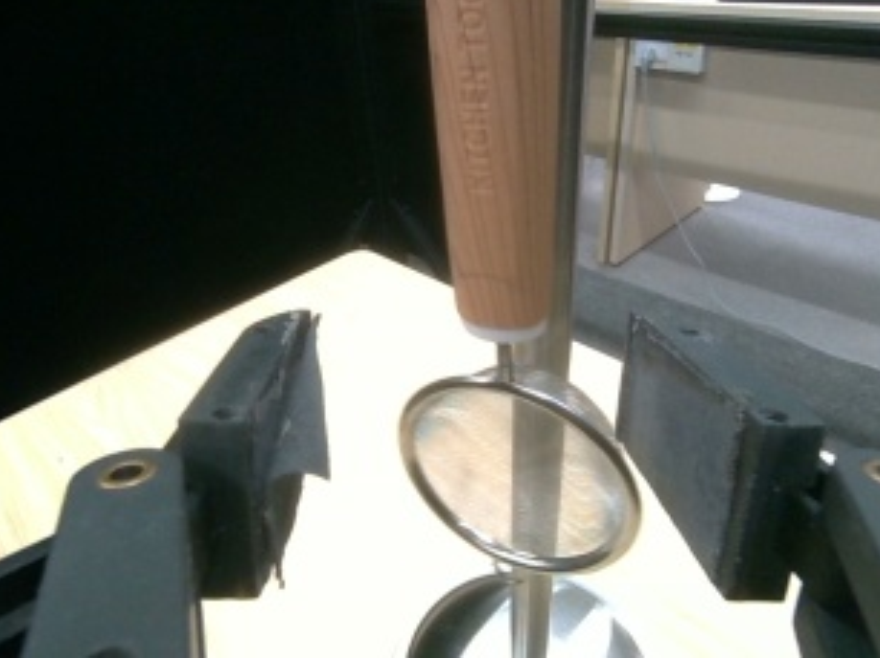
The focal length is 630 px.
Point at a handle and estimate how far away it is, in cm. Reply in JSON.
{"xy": [493, 4], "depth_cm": 10.3}
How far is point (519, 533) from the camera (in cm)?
18.3
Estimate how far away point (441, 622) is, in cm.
36.1
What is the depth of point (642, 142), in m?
1.767
